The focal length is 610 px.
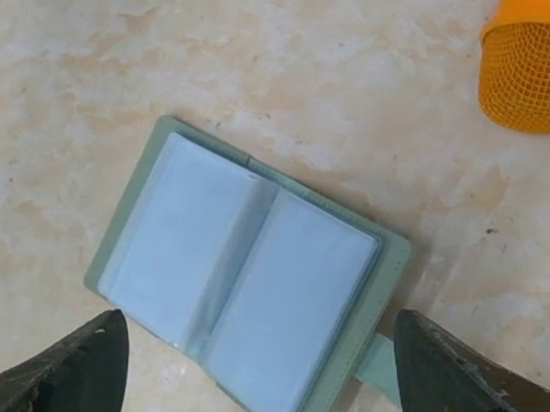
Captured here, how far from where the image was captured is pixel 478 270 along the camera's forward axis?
0.258m

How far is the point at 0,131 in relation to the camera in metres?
0.384

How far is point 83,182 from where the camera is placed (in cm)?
35.2

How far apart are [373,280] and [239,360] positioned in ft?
0.237

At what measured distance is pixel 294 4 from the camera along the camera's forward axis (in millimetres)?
310

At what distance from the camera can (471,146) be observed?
266mm

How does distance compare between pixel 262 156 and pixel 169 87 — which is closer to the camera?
pixel 262 156

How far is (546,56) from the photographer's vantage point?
0.710ft

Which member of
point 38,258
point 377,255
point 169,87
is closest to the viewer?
point 377,255

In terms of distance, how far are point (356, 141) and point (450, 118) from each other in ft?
0.143

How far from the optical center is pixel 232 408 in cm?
29.6

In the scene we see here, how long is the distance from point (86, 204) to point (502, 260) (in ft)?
0.741

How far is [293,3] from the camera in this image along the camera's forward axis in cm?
31.0

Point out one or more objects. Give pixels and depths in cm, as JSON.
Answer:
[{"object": "card holder", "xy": [244, 276], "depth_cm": 28.8}]

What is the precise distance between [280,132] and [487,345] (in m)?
0.138

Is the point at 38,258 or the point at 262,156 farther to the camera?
the point at 38,258

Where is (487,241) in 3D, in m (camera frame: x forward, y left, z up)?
(0.258, -0.090, -0.015)

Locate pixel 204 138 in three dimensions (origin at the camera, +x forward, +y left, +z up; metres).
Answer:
(0.320, 0.037, 0.035)
